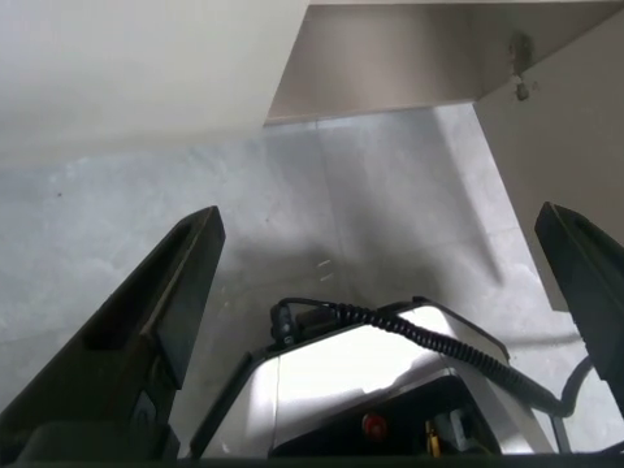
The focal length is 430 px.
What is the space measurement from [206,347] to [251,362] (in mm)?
213

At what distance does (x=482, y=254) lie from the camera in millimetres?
823

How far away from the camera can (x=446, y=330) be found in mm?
552

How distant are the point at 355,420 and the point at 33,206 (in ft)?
1.813

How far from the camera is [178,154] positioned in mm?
708

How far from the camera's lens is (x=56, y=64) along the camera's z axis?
32.9 cm

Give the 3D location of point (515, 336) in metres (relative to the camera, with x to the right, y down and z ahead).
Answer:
(0.419, 0.210, 0.833)

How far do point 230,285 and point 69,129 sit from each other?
1.127 feet

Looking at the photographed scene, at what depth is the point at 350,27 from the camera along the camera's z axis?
2.101ft

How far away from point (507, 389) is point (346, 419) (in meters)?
0.235

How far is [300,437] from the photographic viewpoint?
20.23 inches

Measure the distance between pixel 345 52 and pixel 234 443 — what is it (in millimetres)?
555

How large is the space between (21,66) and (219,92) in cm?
17.1

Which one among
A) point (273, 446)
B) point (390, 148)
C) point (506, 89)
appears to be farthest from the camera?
point (390, 148)

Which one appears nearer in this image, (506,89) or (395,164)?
(506,89)

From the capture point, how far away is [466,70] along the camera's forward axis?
0.690m

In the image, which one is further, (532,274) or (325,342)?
(532,274)

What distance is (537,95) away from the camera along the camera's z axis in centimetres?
57.6

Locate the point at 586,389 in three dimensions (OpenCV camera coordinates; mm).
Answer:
(595, 337, 856)

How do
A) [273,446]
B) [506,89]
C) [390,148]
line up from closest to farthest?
[273,446] → [506,89] → [390,148]

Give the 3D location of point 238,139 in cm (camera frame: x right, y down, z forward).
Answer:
(-12.2, -15.9, 73.1)

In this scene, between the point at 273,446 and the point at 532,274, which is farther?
the point at 532,274

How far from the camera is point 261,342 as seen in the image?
2.362 ft
